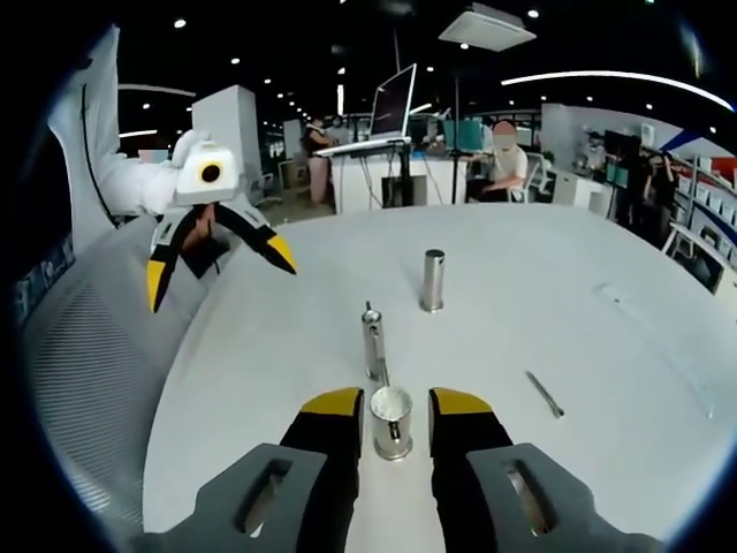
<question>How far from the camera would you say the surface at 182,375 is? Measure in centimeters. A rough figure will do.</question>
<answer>18</answer>
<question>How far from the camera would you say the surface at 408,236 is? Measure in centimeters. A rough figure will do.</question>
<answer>44</answer>
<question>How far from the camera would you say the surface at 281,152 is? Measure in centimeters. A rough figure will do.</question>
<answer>415</answer>
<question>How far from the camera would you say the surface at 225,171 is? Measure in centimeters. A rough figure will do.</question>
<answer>20</answer>
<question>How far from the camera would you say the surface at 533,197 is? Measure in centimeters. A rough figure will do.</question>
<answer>271</answer>
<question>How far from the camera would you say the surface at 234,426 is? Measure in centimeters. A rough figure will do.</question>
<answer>14</answer>
